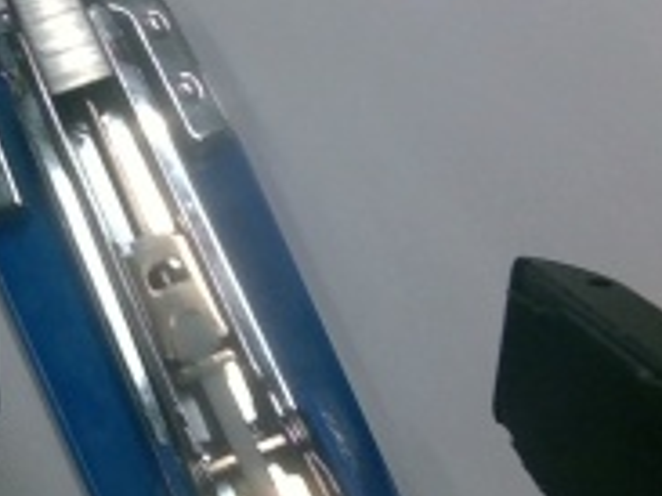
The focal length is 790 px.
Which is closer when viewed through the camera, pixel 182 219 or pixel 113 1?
pixel 182 219

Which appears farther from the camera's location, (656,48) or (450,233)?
(656,48)

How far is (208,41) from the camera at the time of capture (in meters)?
0.183

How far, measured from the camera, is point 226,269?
0.436ft

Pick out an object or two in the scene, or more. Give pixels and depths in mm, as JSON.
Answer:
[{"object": "stapler", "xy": [171, 349], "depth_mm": 124}]

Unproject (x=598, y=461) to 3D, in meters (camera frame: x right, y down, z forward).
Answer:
(0.026, 0.022, 0.086)

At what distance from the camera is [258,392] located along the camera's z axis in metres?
0.123

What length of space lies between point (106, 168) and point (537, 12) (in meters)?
0.117

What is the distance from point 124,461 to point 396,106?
0.327 ft

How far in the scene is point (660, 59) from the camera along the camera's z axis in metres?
0.201

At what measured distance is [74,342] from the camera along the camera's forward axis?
0.451 feet

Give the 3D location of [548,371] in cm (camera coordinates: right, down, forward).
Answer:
(2.3, 1.4, 9.4)

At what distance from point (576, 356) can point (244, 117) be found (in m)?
0.107

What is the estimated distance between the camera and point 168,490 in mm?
128

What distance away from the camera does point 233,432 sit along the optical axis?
0.391 ft

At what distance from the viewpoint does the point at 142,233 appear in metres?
0.131

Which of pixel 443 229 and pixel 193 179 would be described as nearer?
pixel 193 179

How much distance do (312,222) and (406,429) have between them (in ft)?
0.151
